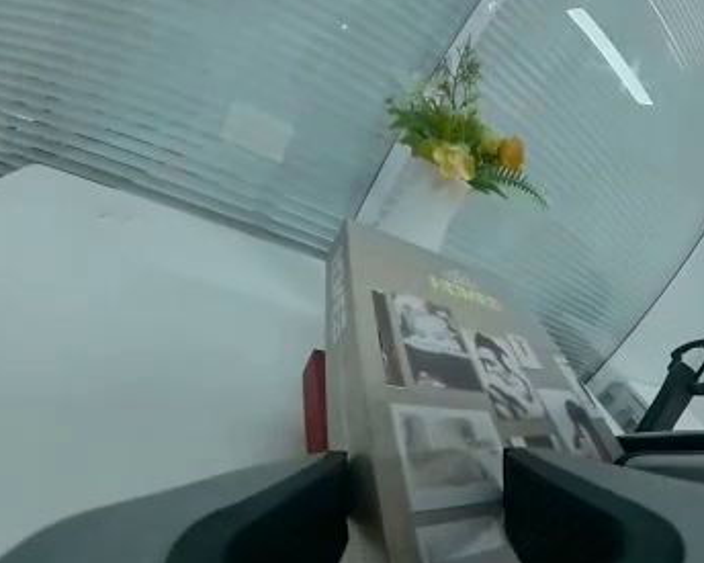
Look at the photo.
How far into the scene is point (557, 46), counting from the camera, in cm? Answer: Maybe 41.4 cm.
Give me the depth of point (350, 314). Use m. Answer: Around 0.122 m.
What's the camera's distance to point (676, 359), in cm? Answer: Depth: 55.0 cm.
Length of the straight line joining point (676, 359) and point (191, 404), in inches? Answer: I get 42.4 in.
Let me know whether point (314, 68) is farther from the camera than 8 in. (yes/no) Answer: Yes.
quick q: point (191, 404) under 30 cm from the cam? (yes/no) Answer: Yes.
